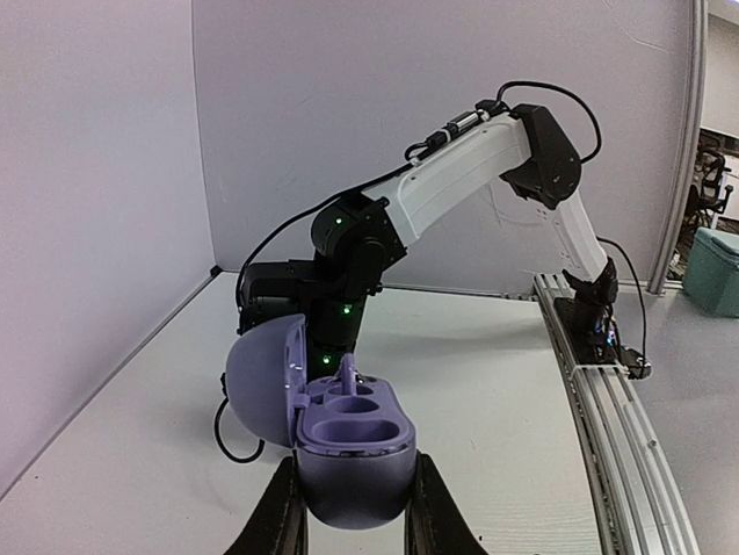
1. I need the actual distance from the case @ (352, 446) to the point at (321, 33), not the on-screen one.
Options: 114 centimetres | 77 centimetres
77 centimetres
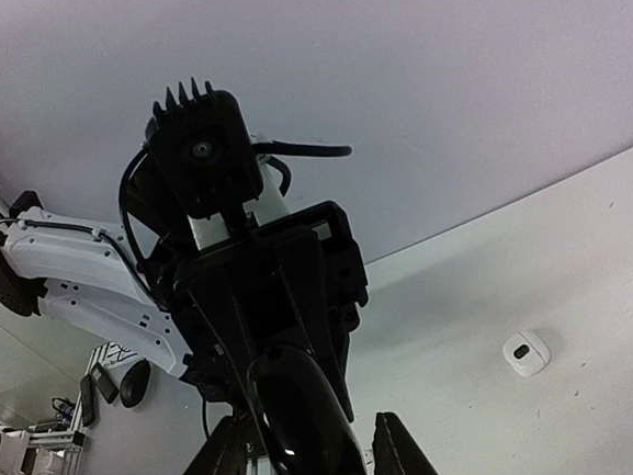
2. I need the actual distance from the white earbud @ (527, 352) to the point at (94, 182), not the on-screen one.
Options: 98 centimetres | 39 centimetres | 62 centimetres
62 centimetres
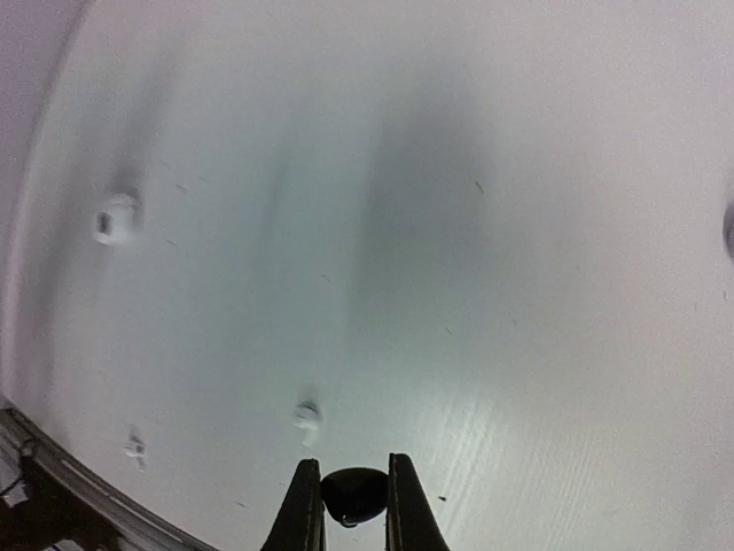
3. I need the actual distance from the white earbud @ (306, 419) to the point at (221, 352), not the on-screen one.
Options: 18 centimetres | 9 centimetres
9 centimetres
